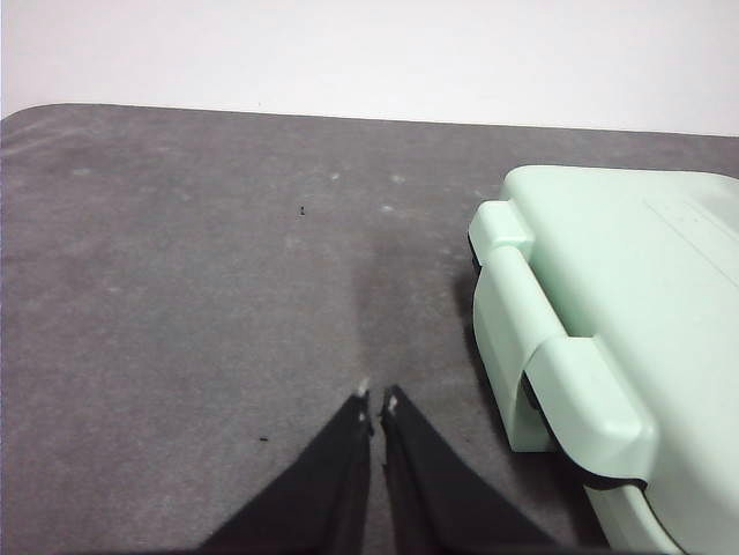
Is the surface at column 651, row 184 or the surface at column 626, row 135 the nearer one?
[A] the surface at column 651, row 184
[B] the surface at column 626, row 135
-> A
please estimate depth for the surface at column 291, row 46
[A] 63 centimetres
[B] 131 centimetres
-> A
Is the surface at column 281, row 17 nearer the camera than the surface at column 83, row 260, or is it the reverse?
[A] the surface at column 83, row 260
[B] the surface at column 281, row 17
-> A
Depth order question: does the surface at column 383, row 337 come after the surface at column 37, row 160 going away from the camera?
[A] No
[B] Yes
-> A
